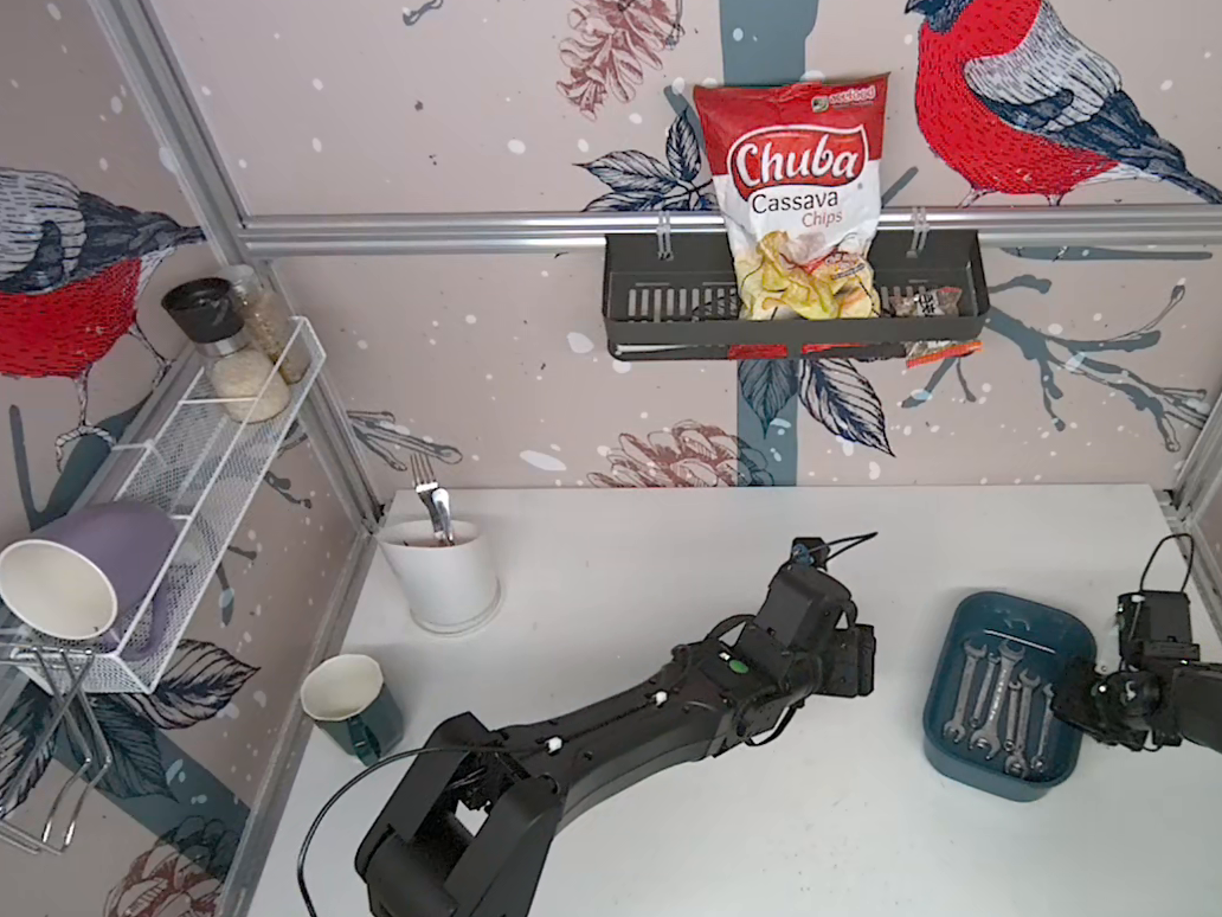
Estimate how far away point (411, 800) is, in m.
0.507
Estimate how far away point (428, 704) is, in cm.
103.6
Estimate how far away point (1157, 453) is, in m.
1.249
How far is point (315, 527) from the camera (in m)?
1.165
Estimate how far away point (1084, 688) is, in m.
0.895
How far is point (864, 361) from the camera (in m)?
1.134
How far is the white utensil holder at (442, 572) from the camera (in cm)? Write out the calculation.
Endpoints: (427, 518), (456, 627)
True size ≈ 14.2 cm
Size in pixels = √((456 − 427)² + (627 − 518)²) = 113 px
Focal length ≈ 860 px
Depth = focal length × true size / size in pixels = 860 × 14.2 / 113 = 108.1 cm
